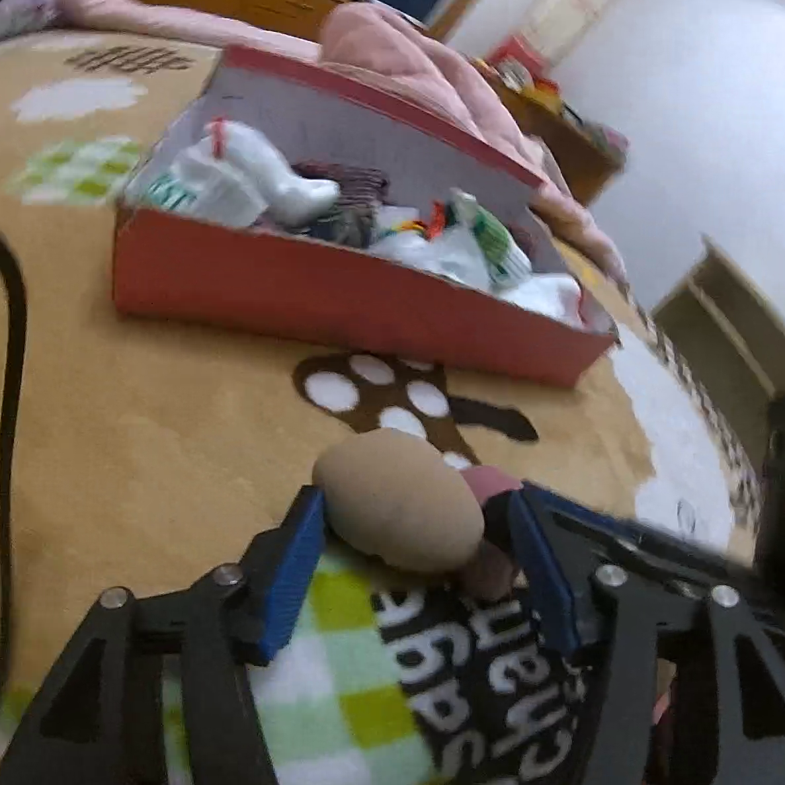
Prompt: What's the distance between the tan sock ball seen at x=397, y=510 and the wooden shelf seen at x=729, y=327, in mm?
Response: 1387

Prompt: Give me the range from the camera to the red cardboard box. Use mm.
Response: 147

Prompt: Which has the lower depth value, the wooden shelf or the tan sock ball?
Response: tan sock ball

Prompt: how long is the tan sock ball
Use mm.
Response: 56

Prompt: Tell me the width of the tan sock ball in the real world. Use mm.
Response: 39

